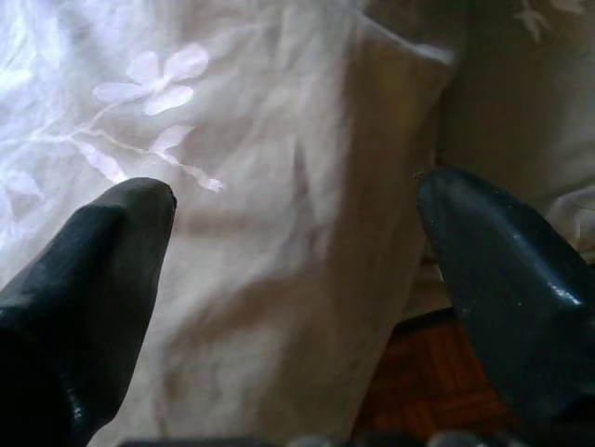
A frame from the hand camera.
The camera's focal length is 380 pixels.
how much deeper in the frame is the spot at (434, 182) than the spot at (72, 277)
0.032 m
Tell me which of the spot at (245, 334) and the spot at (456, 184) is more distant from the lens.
the spot at (245, 334)
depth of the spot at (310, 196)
0.160 m
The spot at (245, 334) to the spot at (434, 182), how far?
0.101 m
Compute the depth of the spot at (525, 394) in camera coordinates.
0.065 m
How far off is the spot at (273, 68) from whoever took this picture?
0.158 m
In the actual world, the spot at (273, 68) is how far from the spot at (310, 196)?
0.056 m
